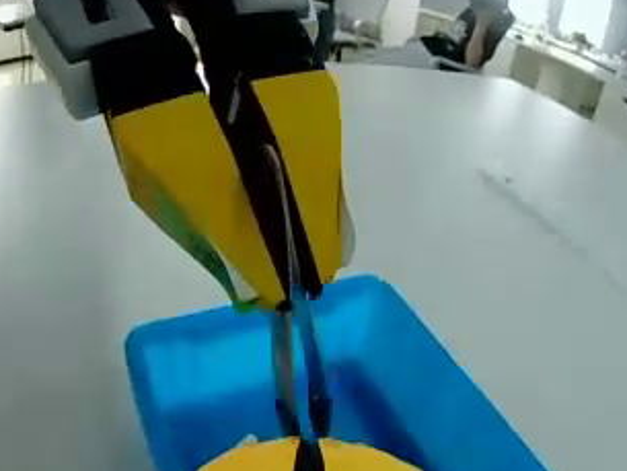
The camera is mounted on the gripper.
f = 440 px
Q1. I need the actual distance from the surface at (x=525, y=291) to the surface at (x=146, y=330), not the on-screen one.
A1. 26.3 cm

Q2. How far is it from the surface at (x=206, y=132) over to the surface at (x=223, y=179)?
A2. 1.1 cm

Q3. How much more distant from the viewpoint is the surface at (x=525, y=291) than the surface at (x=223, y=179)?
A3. 21.1 cm

